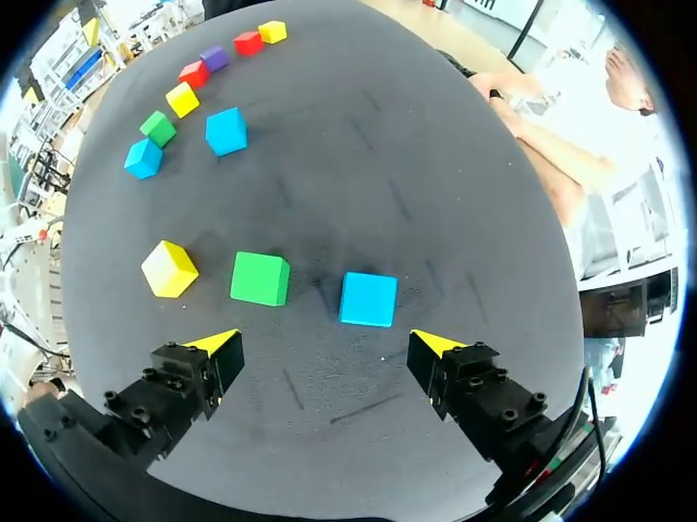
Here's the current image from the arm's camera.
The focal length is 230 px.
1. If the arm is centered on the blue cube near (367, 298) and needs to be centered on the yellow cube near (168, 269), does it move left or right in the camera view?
left
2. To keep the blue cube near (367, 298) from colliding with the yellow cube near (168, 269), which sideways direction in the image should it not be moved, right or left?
left
